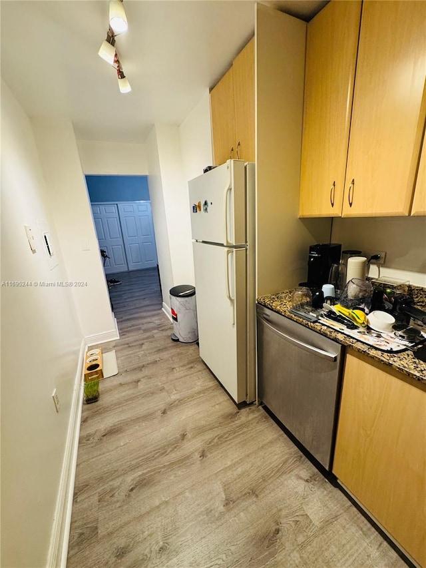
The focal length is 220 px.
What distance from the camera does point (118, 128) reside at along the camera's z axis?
8.49 ft

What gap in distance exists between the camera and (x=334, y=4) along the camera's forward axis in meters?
1.11

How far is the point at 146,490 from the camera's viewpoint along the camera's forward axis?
1288 mm

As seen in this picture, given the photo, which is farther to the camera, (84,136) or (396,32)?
(84,136)

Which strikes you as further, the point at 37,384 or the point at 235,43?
the point at 235,43

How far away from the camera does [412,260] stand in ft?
4.21

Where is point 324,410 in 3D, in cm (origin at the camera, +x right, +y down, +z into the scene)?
(59, 67, 118)

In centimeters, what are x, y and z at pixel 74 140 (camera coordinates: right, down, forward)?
(-151, -156, 242)

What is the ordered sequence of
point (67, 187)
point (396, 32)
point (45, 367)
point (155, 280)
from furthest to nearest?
point (155, 280) → point (67, 187) → point (45, 367) → point (396, 32)

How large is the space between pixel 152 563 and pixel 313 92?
2552 mm

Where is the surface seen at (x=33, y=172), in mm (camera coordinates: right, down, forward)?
(-1613, -1006, 2002)

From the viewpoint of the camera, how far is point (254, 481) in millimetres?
1299

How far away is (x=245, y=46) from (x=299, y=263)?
1.42 metres

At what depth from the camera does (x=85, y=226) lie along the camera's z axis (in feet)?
8.71

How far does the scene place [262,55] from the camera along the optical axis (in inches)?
48.7

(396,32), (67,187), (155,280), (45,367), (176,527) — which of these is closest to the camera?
(396,32)

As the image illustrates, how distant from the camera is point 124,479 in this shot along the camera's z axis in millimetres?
1351

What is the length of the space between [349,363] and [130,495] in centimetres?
140

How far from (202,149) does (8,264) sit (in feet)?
6.54

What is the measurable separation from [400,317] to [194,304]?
195 centimetres

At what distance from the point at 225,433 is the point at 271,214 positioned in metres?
1.56

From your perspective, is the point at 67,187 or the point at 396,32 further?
the point at 67,187

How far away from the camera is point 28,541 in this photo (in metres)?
0.84
